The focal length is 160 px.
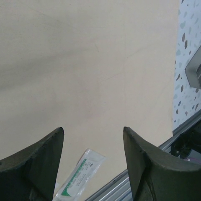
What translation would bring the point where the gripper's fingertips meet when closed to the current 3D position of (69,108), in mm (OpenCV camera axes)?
(-42, -13, 109)

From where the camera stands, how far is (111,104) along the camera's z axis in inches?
12.04

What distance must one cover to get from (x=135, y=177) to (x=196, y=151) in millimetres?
584

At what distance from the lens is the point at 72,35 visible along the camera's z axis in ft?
0.73

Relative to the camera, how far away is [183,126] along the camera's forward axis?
20.82 inches

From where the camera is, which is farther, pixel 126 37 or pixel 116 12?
pixel 126 37

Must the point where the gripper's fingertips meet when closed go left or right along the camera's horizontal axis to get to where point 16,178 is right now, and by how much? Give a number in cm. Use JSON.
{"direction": "left", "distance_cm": 2.7}

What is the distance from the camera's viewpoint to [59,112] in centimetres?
24.9

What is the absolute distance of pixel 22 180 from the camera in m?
0.07

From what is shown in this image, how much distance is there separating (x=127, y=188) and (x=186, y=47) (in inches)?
15.79

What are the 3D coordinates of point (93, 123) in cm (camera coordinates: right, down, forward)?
(-1.3, 4.0, 29.4)

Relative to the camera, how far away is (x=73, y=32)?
0.732ft

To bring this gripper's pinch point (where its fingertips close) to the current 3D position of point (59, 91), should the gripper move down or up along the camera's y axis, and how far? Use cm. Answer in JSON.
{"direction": "up", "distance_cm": 3.9}

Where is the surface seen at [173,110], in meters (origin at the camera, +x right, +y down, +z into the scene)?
(0.211, 0.030, 0.464)

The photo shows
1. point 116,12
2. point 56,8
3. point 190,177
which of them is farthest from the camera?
point 116,12

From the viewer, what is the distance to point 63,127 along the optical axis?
0.857ft

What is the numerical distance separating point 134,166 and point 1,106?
177mm

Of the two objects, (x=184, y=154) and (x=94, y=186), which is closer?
(x=94, y=186)

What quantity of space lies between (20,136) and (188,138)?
1.715 ft

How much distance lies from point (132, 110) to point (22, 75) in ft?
0.74

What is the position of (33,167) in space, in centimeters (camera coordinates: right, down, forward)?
(-3.3, 3.3, 8.0)

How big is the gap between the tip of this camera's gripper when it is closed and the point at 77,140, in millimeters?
149

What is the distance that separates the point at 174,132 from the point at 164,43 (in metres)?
0.29

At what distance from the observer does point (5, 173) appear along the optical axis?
0.06 meters

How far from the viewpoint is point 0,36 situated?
0.18m

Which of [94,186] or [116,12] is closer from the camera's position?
[116,12]

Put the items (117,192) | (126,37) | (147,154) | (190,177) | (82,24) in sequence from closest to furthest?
(190,177) → (147,154) → (82,24) → (126,37) → (117,192)
